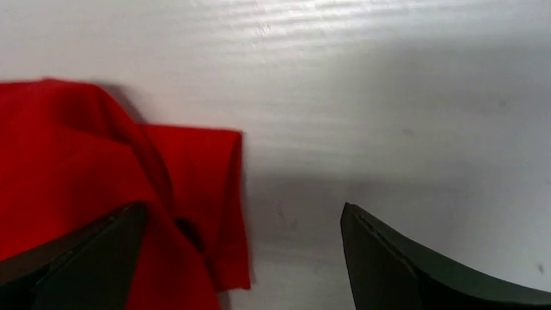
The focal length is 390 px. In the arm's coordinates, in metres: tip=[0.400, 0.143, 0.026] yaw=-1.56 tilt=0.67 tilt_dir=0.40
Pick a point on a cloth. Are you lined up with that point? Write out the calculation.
Cloth: pixel (42, 156)
Spot straight below the gripper: (253, 201)
Error right in the image: about -0.057 m
Error up in the image: about 0.026 m
Image right, in the arm's axes = (cos(yaw), sin(yaw)) = (cos(-1.56), sin(-1.56)) = (0.011, -1.000)
Image up, in the arm's axes = (-sin(yaw), cos(yaw)) = (1.000, 0.011)
Move = error right * image right + error up * image up = -0.057 * (0.011, -1.000) + 0.026 * (1.000, 0.011) = (0.025, 0.057) m
New position = tip + move = (0.400, 0.143) + (0.025, 0.057) = (0.425, 0.200) m
Distance to move = sqrt(0.025^2 + 0.057^2) = 0.062 m
Lined up (within 0.02 m)? 0.062 >= 0.02, so no
